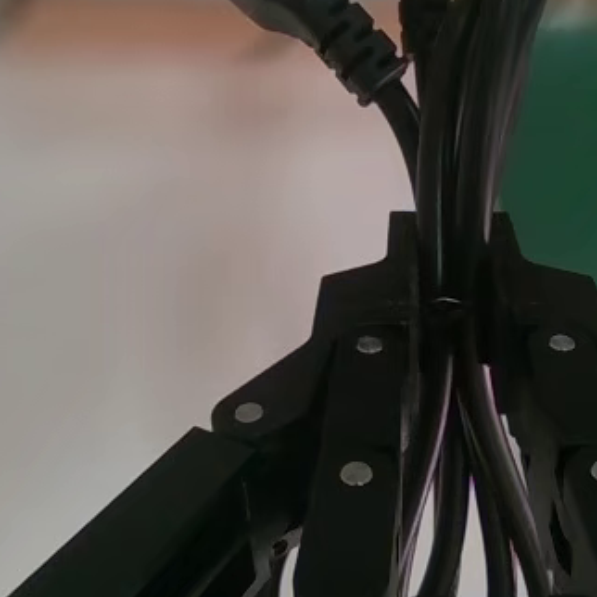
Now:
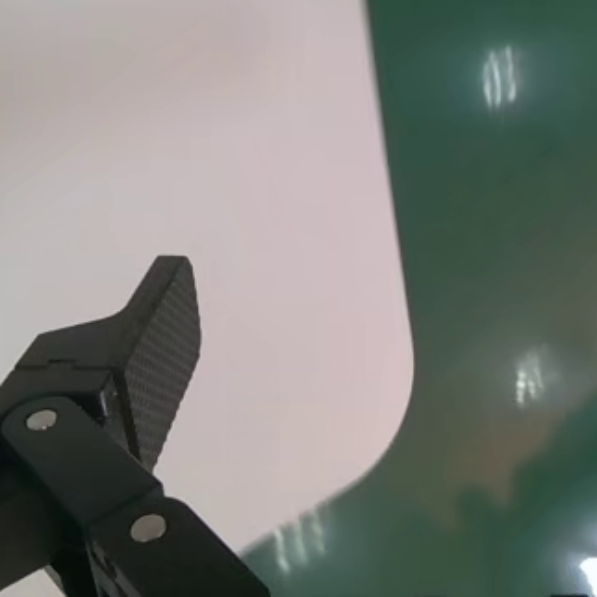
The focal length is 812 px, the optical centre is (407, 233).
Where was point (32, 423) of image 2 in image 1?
on the gripper
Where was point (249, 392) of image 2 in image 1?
out of view
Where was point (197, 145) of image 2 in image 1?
out of view
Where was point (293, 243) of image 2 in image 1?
out of view
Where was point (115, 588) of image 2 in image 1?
on the gripper
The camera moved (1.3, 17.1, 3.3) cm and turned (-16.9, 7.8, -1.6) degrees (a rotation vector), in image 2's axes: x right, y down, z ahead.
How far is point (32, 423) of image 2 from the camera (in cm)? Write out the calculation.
In image 1: it moves with the camera, so can't triangulate
Depth by eye ≈ 9.6 cm
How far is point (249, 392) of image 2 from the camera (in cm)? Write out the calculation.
In image 1: out of view, so can't triangulate
Depth by eye ≈ 33.9 cm
